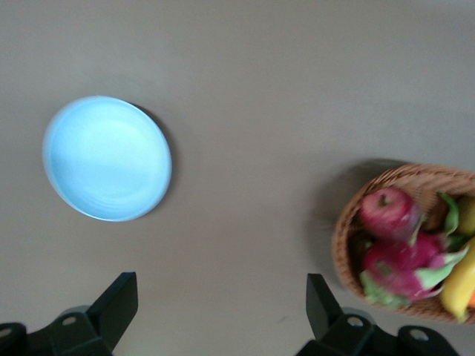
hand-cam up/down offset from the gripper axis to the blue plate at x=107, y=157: 0.074m up
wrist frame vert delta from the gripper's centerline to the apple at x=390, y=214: 0.002m up
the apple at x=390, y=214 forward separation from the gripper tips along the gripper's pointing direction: 0.201m
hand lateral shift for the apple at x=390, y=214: 0.201m to the right
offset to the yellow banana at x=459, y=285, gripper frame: 0.325m to the right, then 0.109m down, then 0.238m forward
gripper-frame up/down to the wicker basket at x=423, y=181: 0.037m up
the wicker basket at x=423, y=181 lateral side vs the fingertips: Right
